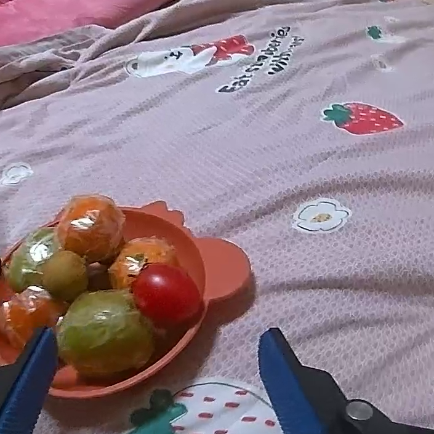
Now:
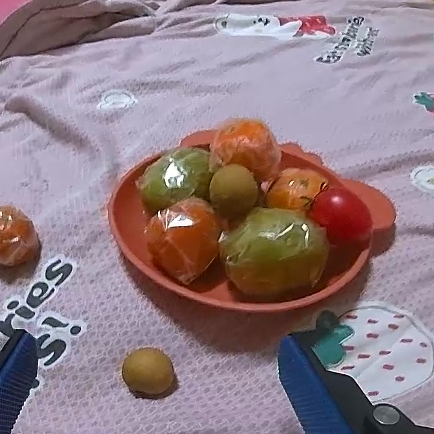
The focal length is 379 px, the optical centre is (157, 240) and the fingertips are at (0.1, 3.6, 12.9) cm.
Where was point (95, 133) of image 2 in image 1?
out of view
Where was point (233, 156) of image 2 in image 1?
[66, 241]
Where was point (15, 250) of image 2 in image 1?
out of view
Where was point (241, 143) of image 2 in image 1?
[71, 227]
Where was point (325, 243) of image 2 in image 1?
[142, 327]
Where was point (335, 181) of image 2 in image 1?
[184, 246]
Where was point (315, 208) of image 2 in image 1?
[135, 290]
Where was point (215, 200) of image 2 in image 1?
[47, 288]
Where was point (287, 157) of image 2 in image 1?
[148, 222]
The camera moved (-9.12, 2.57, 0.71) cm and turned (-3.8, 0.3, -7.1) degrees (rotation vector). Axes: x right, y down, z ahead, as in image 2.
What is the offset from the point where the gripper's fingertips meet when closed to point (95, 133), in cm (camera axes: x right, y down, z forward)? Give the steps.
Match in image 1: out of view, so can't triangulate
Depth by eye ≈ 29.0 cm
Right of the camera ≈ -5.0 cm
Down from the camera ≈ -8.5 cm
Offset = (right, down, depth) - fingertips = (-5.0, -8.5, 29.0) - (0.1, 3.6, 12.9) = (-5.1, -12.1, 16.1) cm
Would closing now pinch that exact spot? no
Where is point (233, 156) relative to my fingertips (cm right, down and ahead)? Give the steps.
Match in image 1: (66, 241)
Lens distortion: small
With the camera's turn undone = (66, 241) rotated by (3.8, -0.3, 7.1) degrees = (66, 204)
Parallax in x = 66 - 233 = -167 px
Pixels from centre = 66 - 157 = -91 px
Depth = (focal length * move right - pixels from centre * move ahead) / parallax = (379 * (-9.12) - (-91) * 0.71) / (-167) = (-3456.48 - (-64.61)) / (-167) = -3391.87 / (-167) = 20.3 cm
Right of the camera ≈ 4.2 cm
Down from the camera ≈ -4.7 cm
Offset = (right, down, depth) - fingertips = (4.2, -4.7, 20.3) - (0.1, 3.6, 12.9) = (4.1, -8.3, 7.4) cm
Would closing now pinch that exact spot? no
